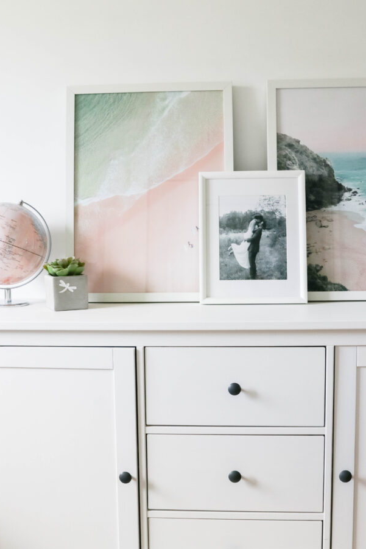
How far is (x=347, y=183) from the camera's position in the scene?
1419 mm

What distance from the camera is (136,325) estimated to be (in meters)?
1.07

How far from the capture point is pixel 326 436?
1.09 meters

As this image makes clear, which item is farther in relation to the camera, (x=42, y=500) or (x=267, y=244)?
(x=267, y=244)

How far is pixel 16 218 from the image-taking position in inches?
51.1

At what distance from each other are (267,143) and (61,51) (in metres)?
0.77

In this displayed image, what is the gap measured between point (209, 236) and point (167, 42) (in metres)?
0.67

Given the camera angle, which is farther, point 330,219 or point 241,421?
point 330,219

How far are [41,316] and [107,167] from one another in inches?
22.4

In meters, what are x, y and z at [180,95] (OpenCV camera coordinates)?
(-0.01, -0.60, 1.43)

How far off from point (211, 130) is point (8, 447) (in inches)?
45.2

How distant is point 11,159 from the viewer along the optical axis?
1.48 metres

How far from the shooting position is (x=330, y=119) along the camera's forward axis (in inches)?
55.7

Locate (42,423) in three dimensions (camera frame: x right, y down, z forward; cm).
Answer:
(-38, 40, 113)

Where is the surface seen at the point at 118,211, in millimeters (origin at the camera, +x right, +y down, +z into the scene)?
(-220, -215, 1440)

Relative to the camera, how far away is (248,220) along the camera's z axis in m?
1.38

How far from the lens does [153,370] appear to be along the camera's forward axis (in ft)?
3.62

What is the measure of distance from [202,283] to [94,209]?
17.8 inches

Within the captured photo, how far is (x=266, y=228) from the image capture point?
4.52ft

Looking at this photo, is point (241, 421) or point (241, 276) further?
point (241, 276)

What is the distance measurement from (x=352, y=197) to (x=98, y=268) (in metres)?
0.88
